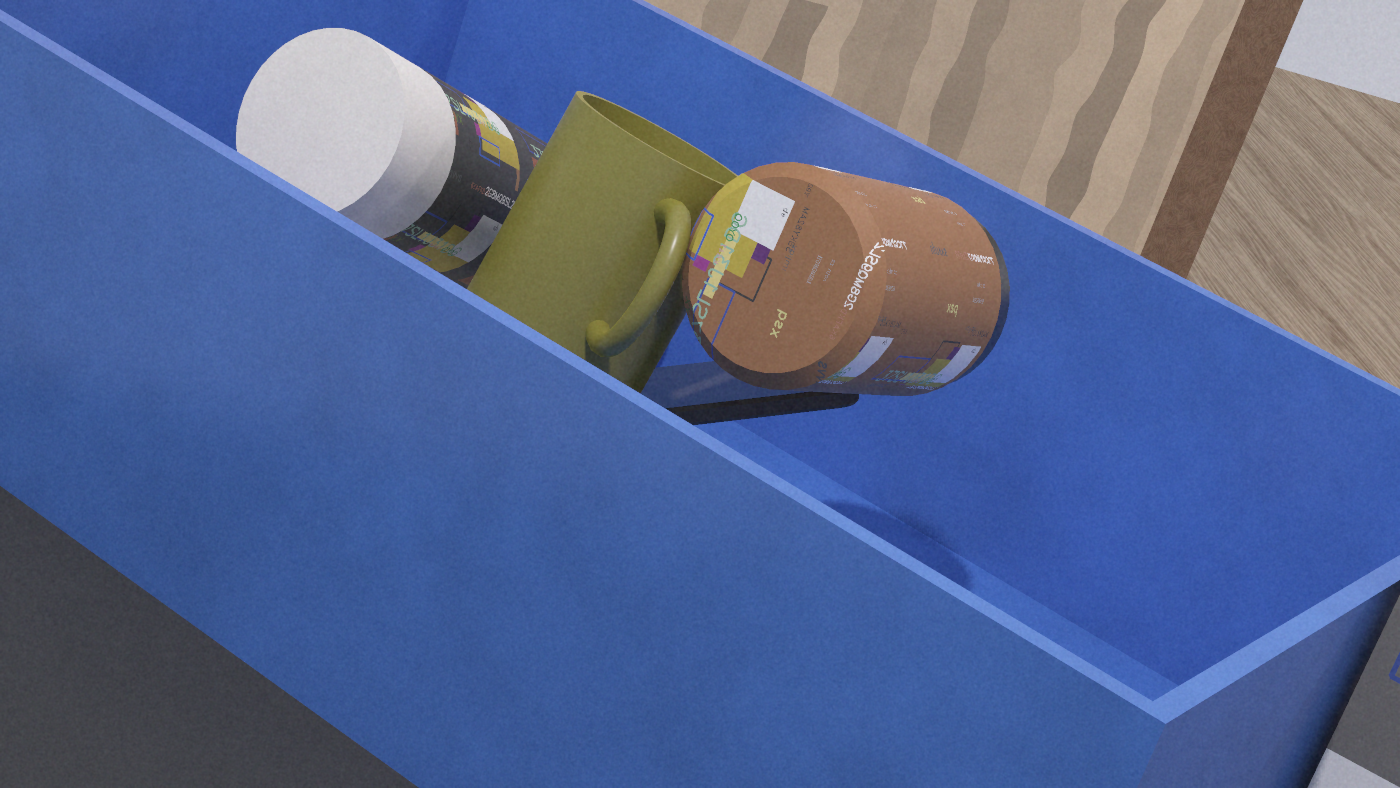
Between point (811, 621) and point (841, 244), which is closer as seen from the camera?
point (811, 621)

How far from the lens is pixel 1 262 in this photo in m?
1.00

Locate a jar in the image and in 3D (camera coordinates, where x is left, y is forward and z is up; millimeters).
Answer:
(842,283), at (-52, 962, 40)

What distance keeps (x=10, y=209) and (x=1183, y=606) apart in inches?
21.08

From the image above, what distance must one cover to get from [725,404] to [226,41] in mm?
323

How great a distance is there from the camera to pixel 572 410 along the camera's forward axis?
33.87 inches

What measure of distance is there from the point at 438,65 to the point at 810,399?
1.242ft

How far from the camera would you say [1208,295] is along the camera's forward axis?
115.4cm

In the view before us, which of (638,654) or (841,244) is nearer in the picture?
(638,654)

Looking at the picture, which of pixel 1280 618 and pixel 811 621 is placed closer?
pixel 811 621

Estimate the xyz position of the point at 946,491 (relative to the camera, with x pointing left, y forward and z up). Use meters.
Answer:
(-0.115, 1.240, -0.046)

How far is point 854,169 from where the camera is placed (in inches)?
48.87

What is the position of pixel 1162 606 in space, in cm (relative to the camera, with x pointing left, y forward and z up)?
(-20.7, 118.7, -9.5)

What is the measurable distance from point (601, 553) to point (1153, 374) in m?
0.39

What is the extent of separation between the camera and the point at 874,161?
1.24 m

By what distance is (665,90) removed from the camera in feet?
4.25

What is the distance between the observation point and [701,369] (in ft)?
3.68

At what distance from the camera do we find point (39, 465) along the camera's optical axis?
1.01m
